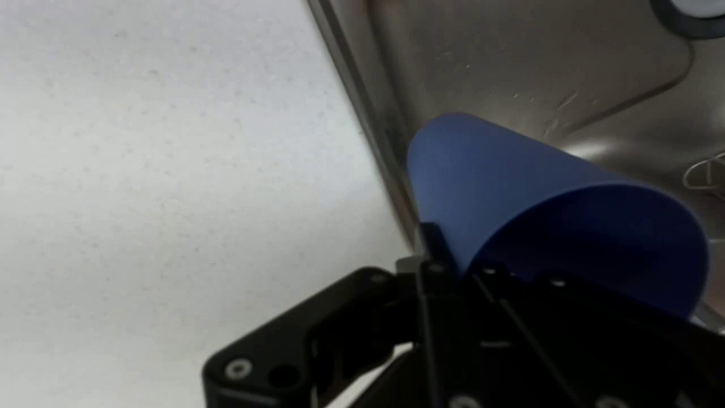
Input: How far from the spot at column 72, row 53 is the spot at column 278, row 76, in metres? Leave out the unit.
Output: 0.115
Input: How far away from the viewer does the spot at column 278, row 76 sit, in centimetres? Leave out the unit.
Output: 24.8
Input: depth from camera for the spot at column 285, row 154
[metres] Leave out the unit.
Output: 0.271
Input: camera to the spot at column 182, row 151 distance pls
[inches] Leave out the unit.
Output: 10.4
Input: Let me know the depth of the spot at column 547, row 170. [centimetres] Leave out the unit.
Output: 13.9
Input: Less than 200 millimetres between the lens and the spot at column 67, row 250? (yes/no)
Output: No.
